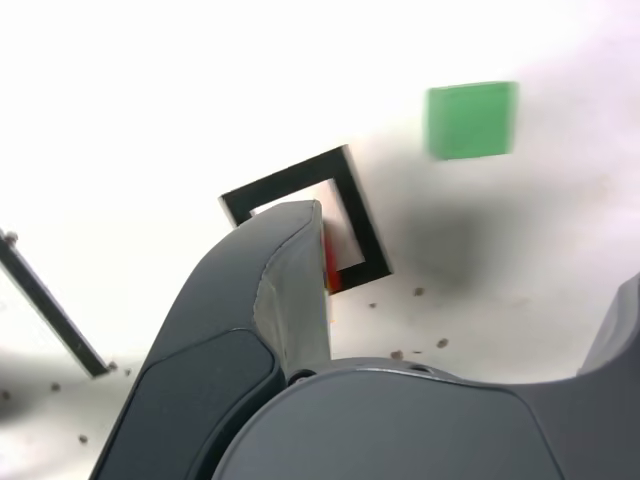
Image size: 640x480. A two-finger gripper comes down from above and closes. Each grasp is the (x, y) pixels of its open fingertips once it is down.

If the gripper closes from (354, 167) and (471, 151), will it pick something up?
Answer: No

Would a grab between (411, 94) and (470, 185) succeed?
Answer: No

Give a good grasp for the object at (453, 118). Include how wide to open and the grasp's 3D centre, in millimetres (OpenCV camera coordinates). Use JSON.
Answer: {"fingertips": [[418, 125], [514, 117]], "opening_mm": 62, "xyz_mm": [97, -78, 252]}

